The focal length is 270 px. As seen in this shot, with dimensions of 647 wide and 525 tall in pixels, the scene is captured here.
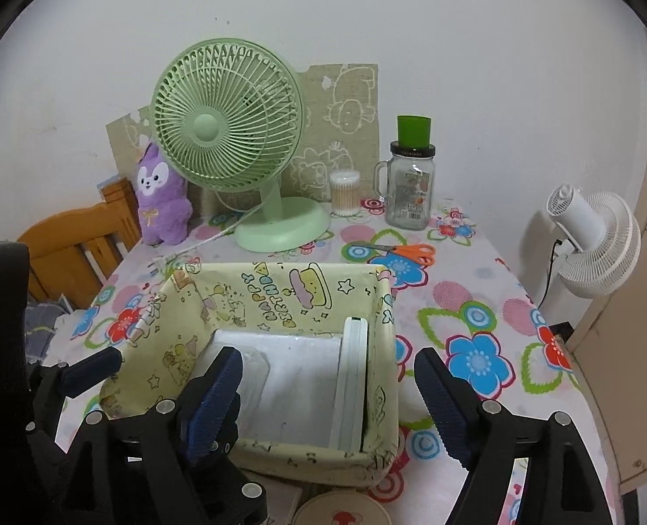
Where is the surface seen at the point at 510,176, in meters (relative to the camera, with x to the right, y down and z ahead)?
(0.449, -0.216, 0.518)

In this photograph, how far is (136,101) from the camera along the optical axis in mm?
395

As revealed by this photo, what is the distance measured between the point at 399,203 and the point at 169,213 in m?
0.411

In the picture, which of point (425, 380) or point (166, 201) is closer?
point (425, 380)

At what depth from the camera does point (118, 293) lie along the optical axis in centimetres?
37.2

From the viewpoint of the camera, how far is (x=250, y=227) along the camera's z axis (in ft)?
1.470

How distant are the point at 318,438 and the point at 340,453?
0.322 ft

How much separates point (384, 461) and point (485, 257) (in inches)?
14.20

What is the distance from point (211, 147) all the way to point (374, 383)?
0.301 m

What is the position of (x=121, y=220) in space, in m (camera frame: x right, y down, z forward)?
(-0.479, -0.107, 0.509)

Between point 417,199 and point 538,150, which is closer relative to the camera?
point 417,199

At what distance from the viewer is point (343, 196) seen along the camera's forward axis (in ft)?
1.534

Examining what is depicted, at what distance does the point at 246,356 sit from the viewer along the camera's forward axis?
0.252 meters

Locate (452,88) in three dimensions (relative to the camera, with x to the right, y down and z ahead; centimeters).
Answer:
(25.3, -35.4, 41.4)

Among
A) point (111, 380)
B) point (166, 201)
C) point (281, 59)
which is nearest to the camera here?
point (111, 380)

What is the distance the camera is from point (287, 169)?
0.524m

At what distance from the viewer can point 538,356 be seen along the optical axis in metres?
0.217

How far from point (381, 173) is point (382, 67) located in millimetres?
224

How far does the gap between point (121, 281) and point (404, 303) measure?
478 mm

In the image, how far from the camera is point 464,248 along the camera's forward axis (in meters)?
0.386

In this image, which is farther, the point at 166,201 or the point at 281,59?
the point at 166,201

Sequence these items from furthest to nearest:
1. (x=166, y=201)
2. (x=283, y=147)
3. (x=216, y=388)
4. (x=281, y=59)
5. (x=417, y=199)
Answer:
(x=166, y=201) → (x=417, y=199) → (x=283, y=147) → (x=281, y=59) → (x=216, y=388)

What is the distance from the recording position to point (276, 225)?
0.439 m
